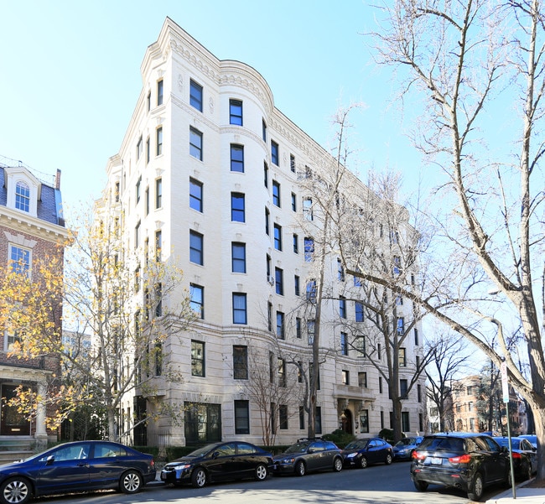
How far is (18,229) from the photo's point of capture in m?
29.1

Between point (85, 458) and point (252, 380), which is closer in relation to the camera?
point (85, 458)

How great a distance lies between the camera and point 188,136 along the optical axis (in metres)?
31.7

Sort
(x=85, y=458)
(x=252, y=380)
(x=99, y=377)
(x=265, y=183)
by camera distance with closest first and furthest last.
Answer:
(x=85, y=458), (x=99, y=377), (x=252, y=380), (x=265, y=183)

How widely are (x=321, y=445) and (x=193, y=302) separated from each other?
34.6 feet

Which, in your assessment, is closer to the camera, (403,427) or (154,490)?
(154,490)

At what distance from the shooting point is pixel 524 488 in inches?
609

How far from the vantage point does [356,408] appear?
4497cm

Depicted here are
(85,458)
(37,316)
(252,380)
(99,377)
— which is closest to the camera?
(85,458)

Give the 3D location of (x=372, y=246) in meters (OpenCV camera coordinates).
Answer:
(4.15, -0.24, 24.16)

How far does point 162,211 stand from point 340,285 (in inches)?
751

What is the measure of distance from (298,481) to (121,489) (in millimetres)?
5927

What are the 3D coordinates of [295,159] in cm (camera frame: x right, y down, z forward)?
(166, -662, 4188)

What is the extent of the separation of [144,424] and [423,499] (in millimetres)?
18238

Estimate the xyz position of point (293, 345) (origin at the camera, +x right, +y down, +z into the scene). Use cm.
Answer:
(137, 602, 3741)

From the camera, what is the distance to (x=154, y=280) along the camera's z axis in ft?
85.0

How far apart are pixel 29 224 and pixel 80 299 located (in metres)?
8.85

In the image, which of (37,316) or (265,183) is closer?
(37,316)

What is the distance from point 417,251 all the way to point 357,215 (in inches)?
160

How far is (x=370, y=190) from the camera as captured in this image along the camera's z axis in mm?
27438

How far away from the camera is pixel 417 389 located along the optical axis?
54875 millimetres

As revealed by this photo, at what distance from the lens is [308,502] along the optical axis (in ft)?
45.0

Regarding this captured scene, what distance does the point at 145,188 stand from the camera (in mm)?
32375
